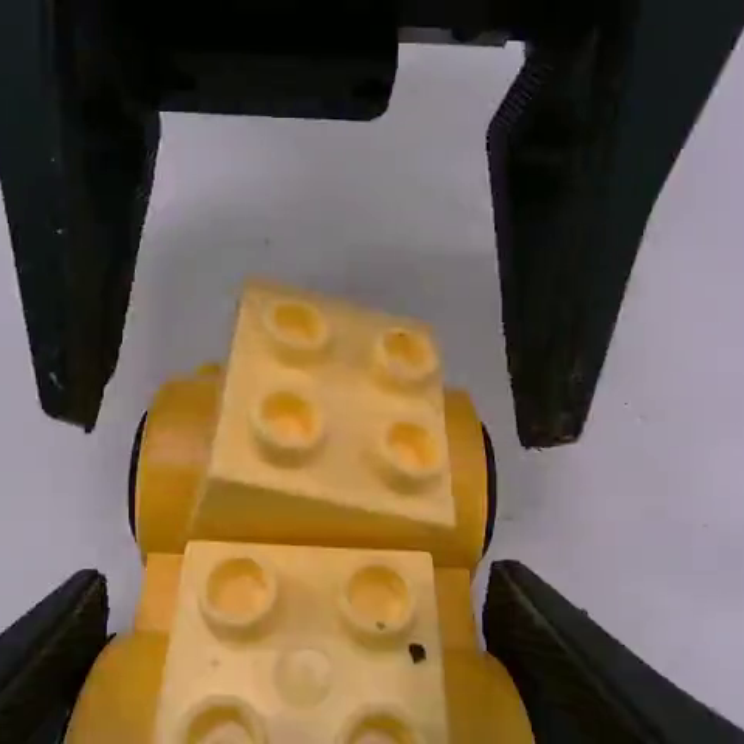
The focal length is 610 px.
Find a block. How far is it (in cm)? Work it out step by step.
Position in the image: (301, 644)
Edge pixels: (169, 642), (440, 642)
Span in pixels = 440 − 169 = 271 px
Real span ≈ 3.1 cm
Distance from the camera = focal length × real span ÷ span in pixels = 610 × 3.1 ÷ 271 = 7.0 cm
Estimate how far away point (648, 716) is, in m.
0.06
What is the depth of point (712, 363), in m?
0.15
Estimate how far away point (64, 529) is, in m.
0.12
